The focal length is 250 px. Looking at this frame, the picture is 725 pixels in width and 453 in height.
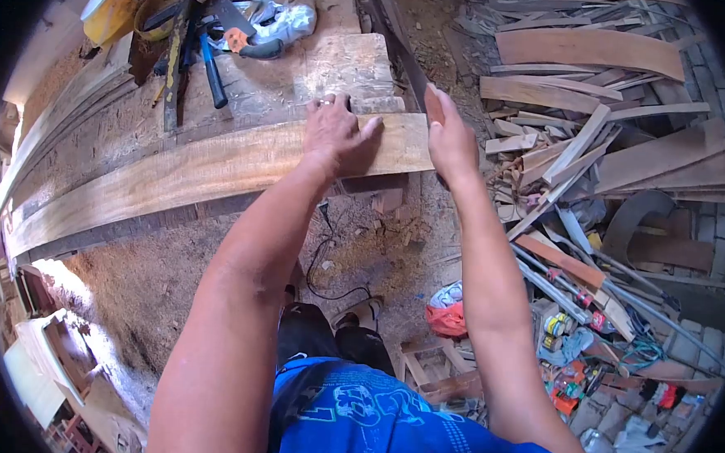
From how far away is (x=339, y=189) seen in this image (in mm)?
460

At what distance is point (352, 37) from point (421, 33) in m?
1.059

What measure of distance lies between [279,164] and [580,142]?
1.489 meters

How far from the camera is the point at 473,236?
31.4cm

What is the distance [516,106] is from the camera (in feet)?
3.786

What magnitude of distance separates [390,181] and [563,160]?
115.6cm

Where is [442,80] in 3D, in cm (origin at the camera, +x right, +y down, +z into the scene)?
(43.0, -79.9, 117.4)

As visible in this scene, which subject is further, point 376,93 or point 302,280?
point 302,280

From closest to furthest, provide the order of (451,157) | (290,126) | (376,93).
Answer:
(451,157), (290,126), (376,93)

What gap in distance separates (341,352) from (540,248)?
1099mm

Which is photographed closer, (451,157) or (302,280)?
(451,157)

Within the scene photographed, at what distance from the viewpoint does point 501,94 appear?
110.1 cm

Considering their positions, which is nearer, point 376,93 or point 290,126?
point 290,126

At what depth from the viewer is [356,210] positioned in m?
1.196

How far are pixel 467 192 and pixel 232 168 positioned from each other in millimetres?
380

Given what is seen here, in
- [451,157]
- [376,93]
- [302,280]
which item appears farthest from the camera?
[302,280]

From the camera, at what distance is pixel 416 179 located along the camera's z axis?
1176 millimetres

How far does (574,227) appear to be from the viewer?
1118 mm

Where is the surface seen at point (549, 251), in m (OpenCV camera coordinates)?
(0.942, 0.125, 1.024)

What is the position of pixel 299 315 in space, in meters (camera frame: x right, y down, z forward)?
(-0.217, 0.305, 0.813)

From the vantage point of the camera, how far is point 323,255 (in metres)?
1.239

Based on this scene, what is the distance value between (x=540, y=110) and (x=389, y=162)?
129.3 cm

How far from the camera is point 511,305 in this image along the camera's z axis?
0.889 ft
